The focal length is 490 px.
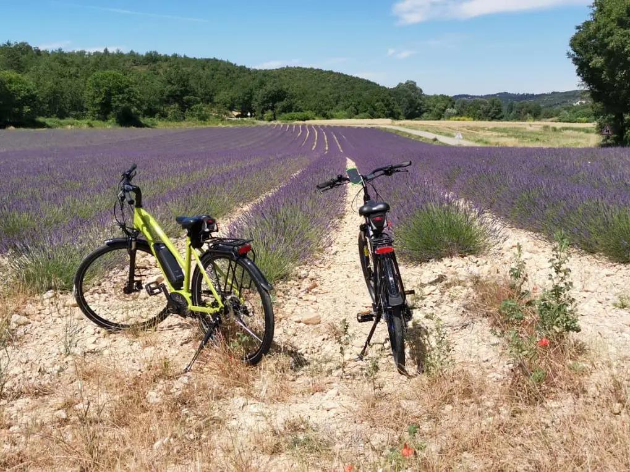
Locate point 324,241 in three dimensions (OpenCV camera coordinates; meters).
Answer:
(0.10, 0.06, 5.36)

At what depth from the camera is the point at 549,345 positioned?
8.04 ft

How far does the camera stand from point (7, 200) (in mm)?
5600

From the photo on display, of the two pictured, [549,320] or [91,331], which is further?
[91,331]

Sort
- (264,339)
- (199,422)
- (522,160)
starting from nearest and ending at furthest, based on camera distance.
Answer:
(199,422)
(264,339)
(522,160)

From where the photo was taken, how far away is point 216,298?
8.61 feet

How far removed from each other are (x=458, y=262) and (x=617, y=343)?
1.83 m

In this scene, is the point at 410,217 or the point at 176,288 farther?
the point at 410,217

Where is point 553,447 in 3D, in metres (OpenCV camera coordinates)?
(0.86, 0.77, 1.82)

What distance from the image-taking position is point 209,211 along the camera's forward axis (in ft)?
21.4

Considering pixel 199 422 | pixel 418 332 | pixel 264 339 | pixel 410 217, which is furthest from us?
pixel 410 217

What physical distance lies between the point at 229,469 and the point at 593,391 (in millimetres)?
1578

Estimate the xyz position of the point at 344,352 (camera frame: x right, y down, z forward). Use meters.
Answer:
(0.16, 0.67, 2.82)

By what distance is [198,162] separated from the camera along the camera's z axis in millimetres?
12135

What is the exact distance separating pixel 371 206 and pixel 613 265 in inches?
93.8

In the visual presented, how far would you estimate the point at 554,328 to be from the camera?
255 cm

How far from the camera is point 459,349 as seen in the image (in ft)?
9.25

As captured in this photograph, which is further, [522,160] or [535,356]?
[522,160]

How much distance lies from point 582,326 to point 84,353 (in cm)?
286

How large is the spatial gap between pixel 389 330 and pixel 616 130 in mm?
28560

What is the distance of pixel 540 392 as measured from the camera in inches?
86.1

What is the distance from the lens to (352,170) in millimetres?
2919

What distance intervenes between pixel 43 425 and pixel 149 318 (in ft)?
3.85
